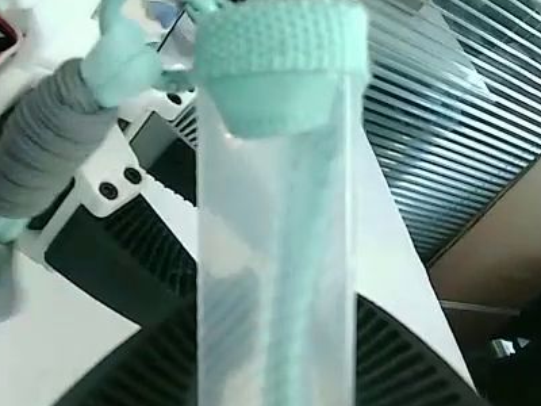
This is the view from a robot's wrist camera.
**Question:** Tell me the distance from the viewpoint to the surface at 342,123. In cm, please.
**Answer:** Close to 9.9 centimeters.

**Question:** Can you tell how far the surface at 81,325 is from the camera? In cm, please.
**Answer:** The camera is 42.0 centimeters from the surface at 81,325.

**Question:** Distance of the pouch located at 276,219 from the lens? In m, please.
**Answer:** Looks like 0.099 meters.

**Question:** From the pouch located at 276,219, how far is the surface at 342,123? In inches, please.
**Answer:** Roughly 0.7 inches in a straight line.

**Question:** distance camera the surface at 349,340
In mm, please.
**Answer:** Roughly 102 millimeters.

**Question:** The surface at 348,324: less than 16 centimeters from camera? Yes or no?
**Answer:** yes

